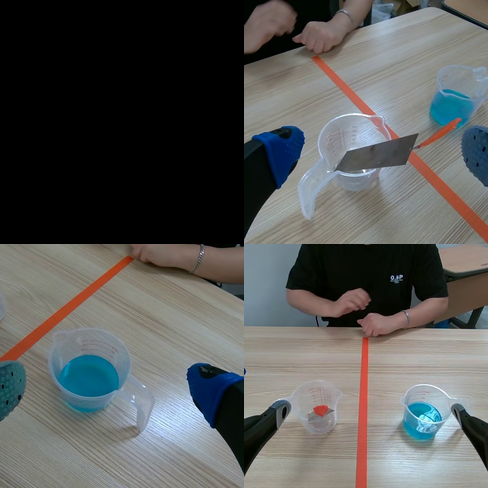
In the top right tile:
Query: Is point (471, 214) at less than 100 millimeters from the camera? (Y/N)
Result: N
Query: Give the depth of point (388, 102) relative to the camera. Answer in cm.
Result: Maybe 42.1 centimeters.
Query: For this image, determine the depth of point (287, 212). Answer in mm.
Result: Approximately 277 millimeters.
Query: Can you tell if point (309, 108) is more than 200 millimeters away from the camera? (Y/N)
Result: Y
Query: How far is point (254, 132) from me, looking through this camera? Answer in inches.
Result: It's roughly 14.3 inches from the lens.
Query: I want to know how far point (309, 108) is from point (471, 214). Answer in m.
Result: 0.333 meters
